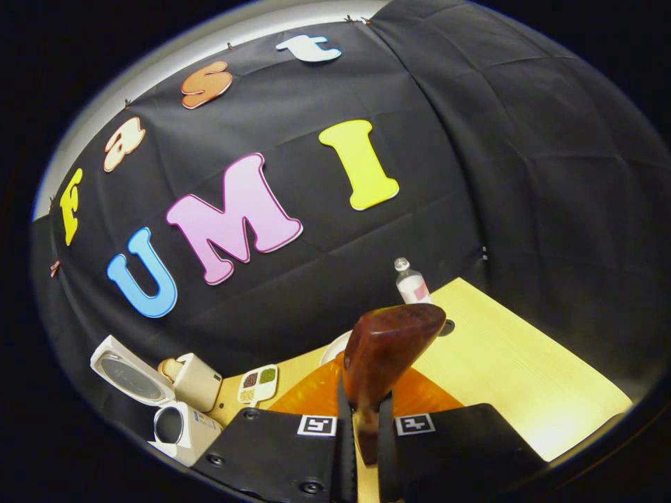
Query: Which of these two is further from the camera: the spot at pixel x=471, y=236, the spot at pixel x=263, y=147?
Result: the spot at pixel x=471, y=236
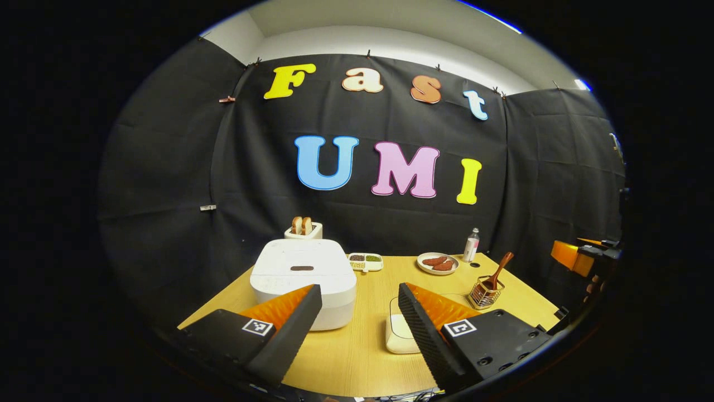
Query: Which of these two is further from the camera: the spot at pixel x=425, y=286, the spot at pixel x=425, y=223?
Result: the spot at pixel x=425, y=223
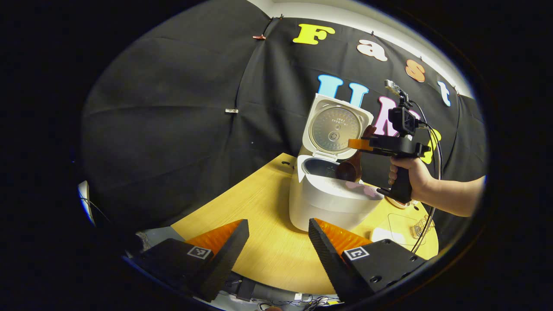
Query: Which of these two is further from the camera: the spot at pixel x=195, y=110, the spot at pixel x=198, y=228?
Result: the spot at pixel x=195, y=110
